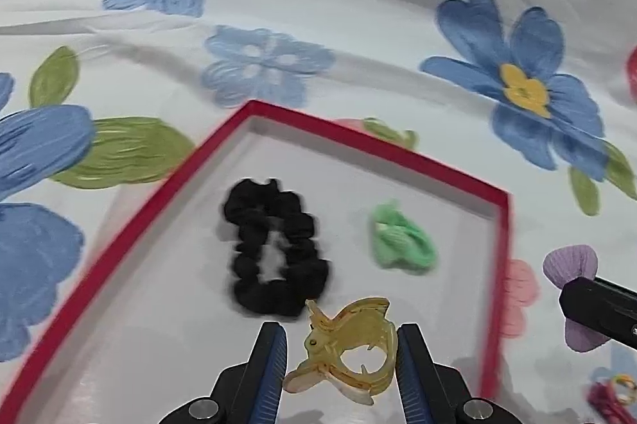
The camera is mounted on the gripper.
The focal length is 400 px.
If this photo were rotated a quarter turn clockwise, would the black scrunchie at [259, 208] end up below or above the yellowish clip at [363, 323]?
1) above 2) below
1
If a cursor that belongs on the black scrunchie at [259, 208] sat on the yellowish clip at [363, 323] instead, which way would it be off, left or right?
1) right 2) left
1
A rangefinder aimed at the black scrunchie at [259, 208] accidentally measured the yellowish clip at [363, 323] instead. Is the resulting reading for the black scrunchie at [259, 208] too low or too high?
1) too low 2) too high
1
